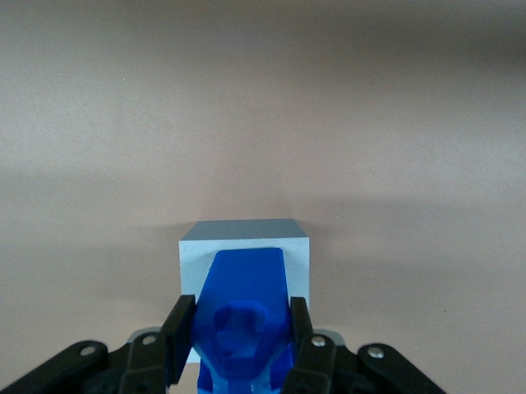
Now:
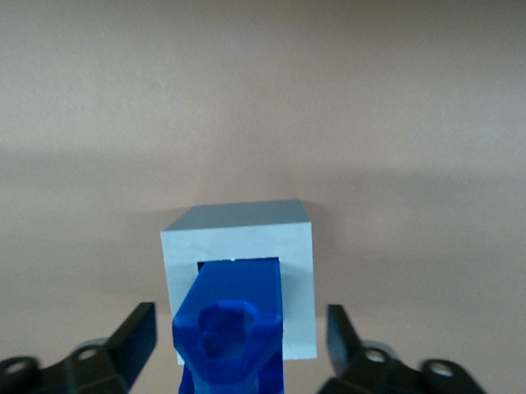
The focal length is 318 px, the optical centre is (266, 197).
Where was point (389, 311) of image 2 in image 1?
[372, 319]
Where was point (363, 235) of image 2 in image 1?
[347, 251]
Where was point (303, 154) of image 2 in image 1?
[295, 181]
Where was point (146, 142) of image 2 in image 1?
[157, 171]
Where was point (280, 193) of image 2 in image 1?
[275, 215]
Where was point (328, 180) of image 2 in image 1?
[316, 204]
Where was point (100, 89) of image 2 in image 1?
[118, 124]
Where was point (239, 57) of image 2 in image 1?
[240, 100]
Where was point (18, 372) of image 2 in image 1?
on the gripper
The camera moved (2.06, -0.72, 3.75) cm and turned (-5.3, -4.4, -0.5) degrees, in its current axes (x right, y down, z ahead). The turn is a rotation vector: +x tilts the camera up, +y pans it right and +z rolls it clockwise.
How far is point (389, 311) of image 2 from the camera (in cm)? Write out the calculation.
Match in image 1: (372, 319)
Lens distortion: small
With the camera's turn undone = (372, 319) rotated by (5.3, 4.4, 0.5) degrees = (395, 290)
Shift in y = 290 - 311 = -21 px
Pixels from centre = 290 - 197 = 93 px
Depth = (focal length · move down - pixels from centre · move ahead) / shift = (318 · (-0.72) - 93 · 3.75) / (-21) = (-228.96 - 348.75) / (-21) = -577.71 / (-21) = 27.5 cm
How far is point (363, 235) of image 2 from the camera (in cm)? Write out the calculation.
Match in image 1: (347, 251)
Lens distortion: small
With the camera's turn undone = (347, 251) rotated by (5.3, 4.4, 0.5) degrees = (372, 223)
Shift in y = 223 - 235 = -12 px
Pixels from centre = 223 - 197 = 26 px
Depth = (focal length · move down - pixels from centre · move ahead) / shift = (318 · (-0.72) - 26 · 3.75) / (-12) = (-228.96 - 97.5) / (-12) = -326.46 / (-12) = 27.2 cm
